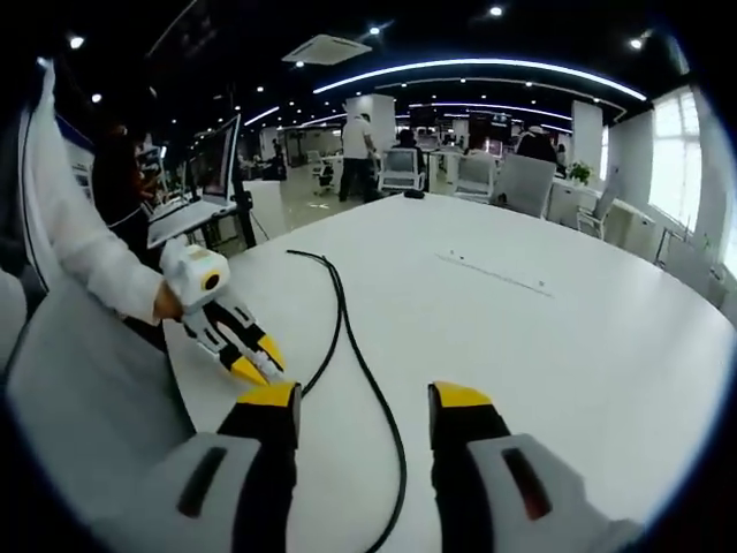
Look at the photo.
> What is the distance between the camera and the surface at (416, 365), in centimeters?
29.8 cm
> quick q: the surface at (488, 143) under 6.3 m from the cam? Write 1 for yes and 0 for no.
1
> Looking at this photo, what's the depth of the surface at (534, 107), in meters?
3.908 m
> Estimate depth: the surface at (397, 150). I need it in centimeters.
257.6 cm
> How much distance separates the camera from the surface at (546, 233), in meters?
0.683 m
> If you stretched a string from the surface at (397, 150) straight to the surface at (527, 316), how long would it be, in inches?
107.1 in
